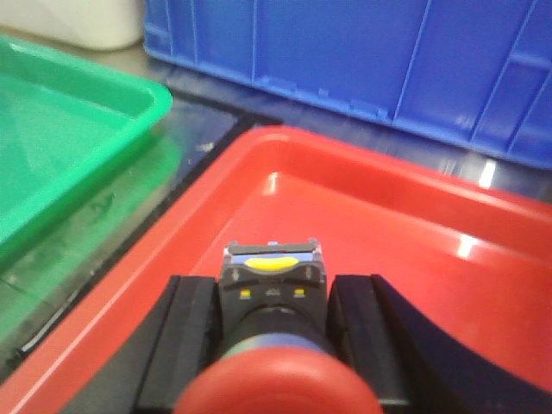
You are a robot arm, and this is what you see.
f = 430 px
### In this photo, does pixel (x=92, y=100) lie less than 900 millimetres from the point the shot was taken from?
yes

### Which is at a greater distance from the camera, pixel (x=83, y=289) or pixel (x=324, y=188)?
pixel (x=324, y=188)

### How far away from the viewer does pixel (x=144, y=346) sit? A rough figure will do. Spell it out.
eighty-eight millimetres

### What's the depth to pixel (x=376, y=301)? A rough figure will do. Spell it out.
one hundred six millimetres

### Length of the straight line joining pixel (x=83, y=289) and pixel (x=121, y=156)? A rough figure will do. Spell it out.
one hundred six millimetres

